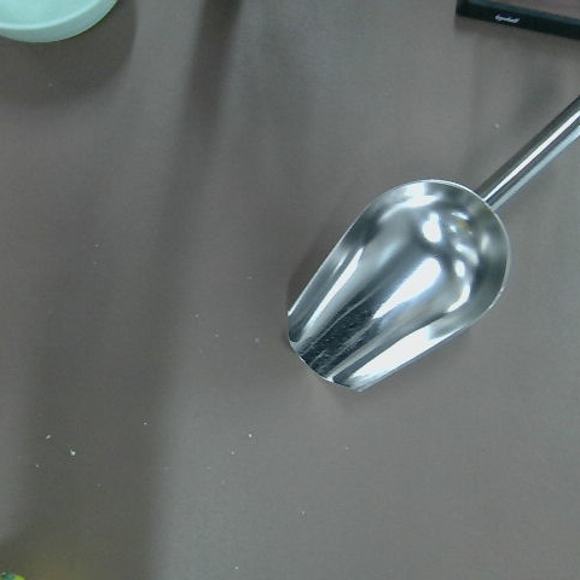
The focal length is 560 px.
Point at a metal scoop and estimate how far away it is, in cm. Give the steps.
Position in the image: (404, 286)
Opposite edges: (408, 184), (505, 281)
Size in pixels = sqrt((505 - 408)^2 + (281 - 184)^2) = 137 px
True size ≈ 8.3 cm
Depth = focal length * true size / size in pixels = 560 * 8.3 / 137 = 33.9 cm
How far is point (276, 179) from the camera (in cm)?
37.9
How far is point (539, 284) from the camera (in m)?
0.377
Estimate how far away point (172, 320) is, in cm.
37.4
